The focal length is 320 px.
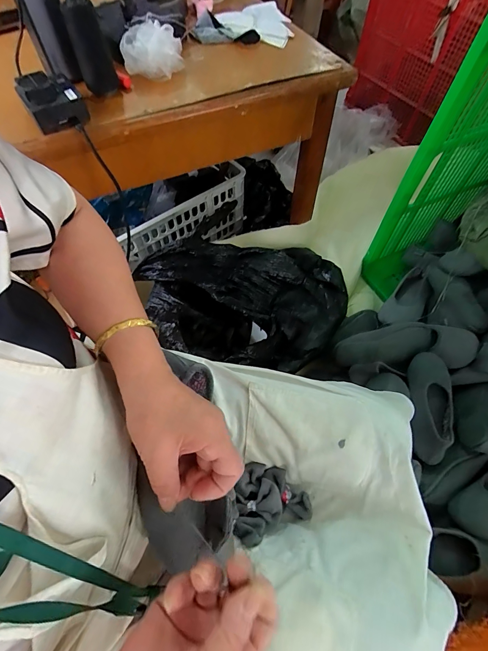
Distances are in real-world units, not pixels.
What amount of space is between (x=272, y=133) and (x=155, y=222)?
36.6 centimetres

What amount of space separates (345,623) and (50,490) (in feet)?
0.927

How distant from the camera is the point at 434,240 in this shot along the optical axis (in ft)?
3.198

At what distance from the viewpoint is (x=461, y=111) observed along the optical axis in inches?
24.61

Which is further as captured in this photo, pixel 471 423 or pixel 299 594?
pixel 471 423

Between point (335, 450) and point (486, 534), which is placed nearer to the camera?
point (335, 450)

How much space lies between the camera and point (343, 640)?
0.935 ft

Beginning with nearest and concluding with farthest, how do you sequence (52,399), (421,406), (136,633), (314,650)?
(52,399), (136,633), (314,650), (421,406)

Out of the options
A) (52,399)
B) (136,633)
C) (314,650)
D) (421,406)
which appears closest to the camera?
(52,399)

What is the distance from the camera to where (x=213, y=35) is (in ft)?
1.923

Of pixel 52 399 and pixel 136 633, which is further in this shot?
pixel 136 633

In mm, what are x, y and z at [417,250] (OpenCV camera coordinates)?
(524, -227, 968)

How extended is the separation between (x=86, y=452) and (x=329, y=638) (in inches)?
10.52

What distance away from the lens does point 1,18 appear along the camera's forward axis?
731 mm

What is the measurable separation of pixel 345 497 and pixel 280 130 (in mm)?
582

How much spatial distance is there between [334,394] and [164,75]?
1.780 feet

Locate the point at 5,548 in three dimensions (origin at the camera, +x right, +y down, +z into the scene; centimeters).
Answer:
(-12.5, 11.7, 17.1)

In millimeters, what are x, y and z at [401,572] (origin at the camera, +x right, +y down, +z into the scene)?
(157, 245, 322)

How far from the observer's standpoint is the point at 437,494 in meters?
0.641

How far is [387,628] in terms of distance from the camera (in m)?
0.290

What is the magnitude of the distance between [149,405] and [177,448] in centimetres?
4.0

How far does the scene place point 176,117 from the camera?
0.487 m

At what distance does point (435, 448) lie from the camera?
0.620 m
